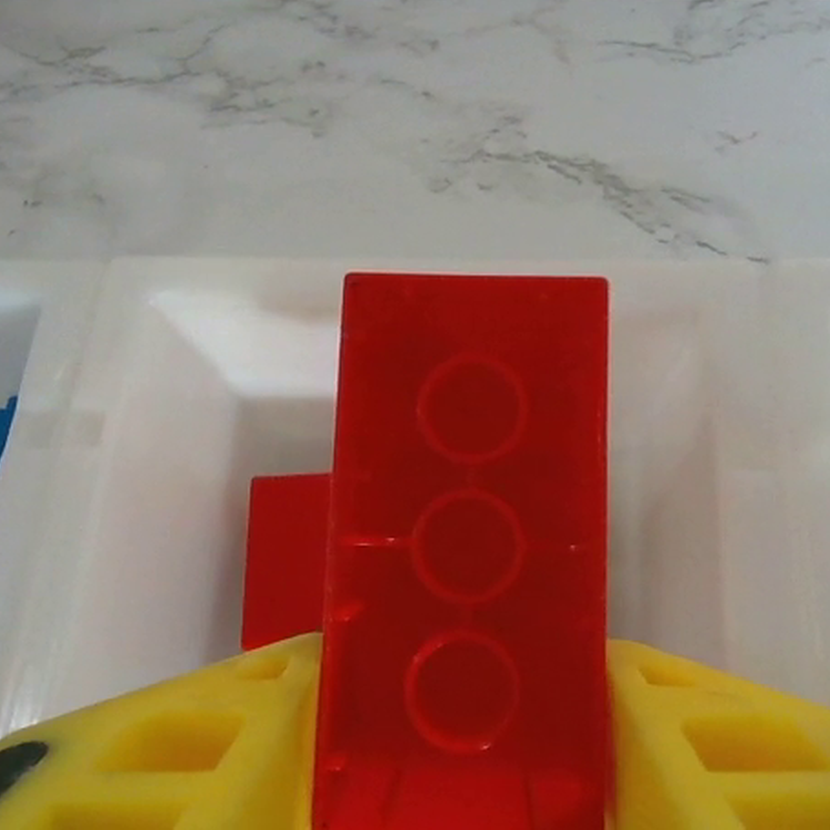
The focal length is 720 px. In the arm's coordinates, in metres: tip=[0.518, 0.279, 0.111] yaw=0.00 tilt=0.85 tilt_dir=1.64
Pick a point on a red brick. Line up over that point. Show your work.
Red brick: pixel (471, 557)
Going straight down, the gripper lands at: (465, 675)
Offset right in the picture ≈ 0.002 m
Offset up in the picture ≈ 0.011 m
Picture right, in the arm's axes = (cos(yaw), sin(yaw)) = (cos(0.00), sin(0.00)) = (1.000, 0.000)
Picture up, in the arm's axes = (-sin(yaw), cos(yaw)) = (0.000, 1.000)
Move = offset right × picture right + offset up × picture up = 0.002 × (1.000, 0.000) + 0.011 × (0.000, 1.000) = (0.002, 0.011) m
Goal = tip + move = (0.518, 0.279) + (0.002, 0.011) = (0.520, 0.290) m
Distance to move = √(0.002² + 0.011²) = 0.011 m
Lined up before moving (within 0.02 m)? 0.011 < 0.02, so yes
